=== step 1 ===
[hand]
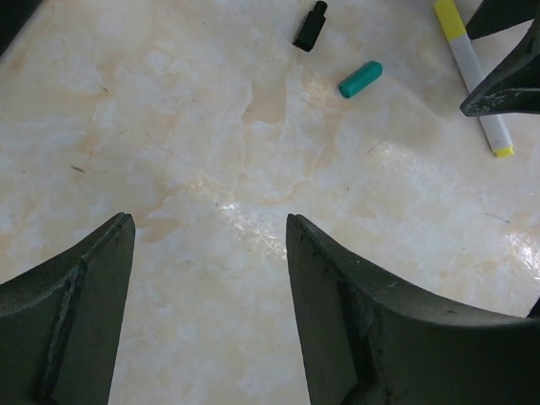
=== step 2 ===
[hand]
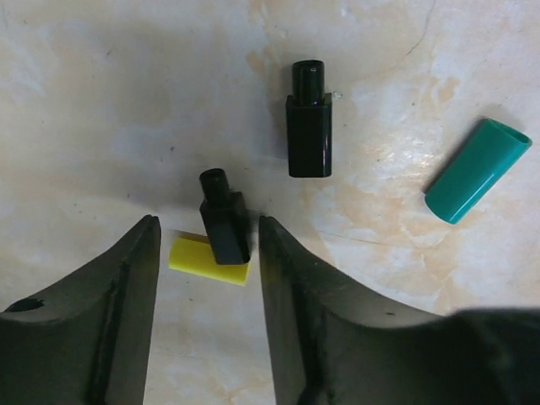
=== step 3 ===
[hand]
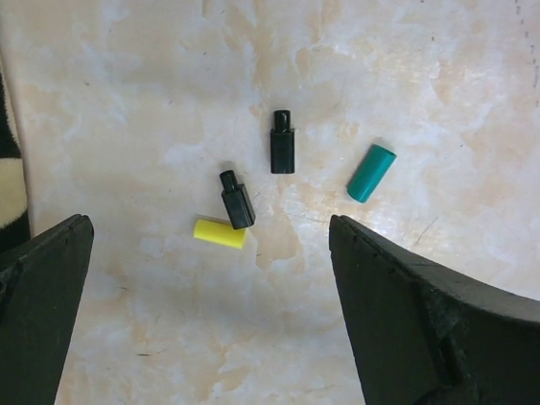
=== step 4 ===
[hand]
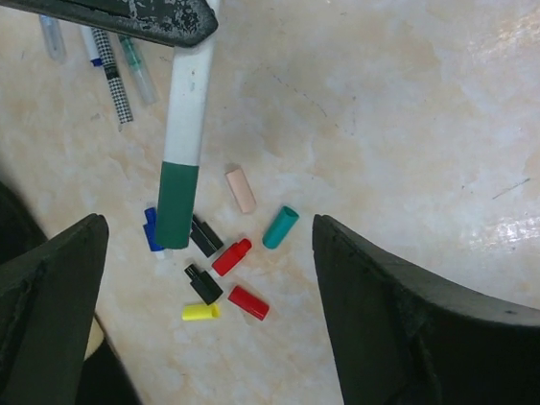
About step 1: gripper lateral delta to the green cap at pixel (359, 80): 0.103 meters to the right.
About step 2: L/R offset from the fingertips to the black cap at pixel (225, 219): 0.006 meters to the right.
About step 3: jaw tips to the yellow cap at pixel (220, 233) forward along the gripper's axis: 0.051 meters.
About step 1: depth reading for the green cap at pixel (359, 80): 0.284 meters.
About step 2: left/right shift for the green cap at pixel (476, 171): 0.076 meters to the right.
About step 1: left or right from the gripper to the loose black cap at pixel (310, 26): Right.
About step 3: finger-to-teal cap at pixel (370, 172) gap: 0.111 meters.
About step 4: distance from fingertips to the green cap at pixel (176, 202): 0.017 meters.
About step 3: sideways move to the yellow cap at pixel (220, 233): 0.006 meters to the right.
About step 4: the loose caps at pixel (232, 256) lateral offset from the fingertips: 0.017 meters to the right.
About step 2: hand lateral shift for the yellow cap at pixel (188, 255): 0.008 meters to the left.
